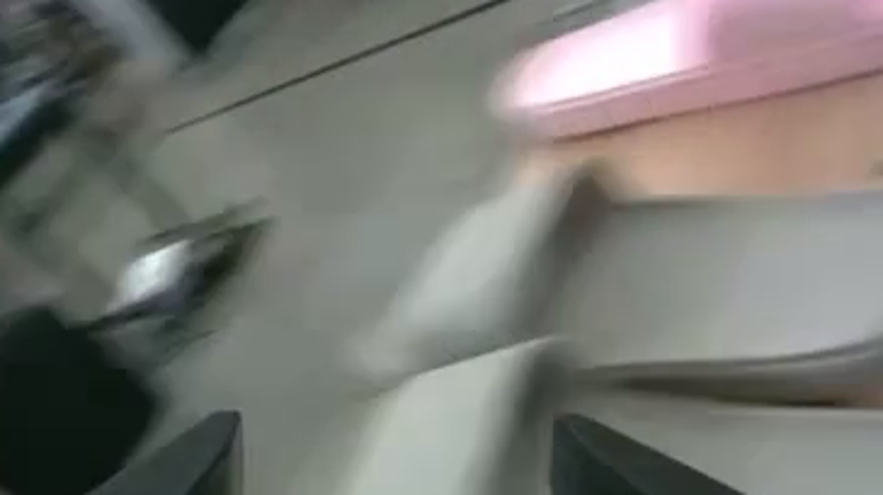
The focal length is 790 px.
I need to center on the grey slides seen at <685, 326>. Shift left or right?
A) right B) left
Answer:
A
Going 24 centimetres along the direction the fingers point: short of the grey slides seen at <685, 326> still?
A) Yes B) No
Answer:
B
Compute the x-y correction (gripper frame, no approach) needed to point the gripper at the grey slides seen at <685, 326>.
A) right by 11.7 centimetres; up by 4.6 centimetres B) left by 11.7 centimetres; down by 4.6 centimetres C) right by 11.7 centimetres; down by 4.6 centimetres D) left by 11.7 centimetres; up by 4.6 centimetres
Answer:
C
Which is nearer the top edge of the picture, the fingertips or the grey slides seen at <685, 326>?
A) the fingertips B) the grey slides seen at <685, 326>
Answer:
B
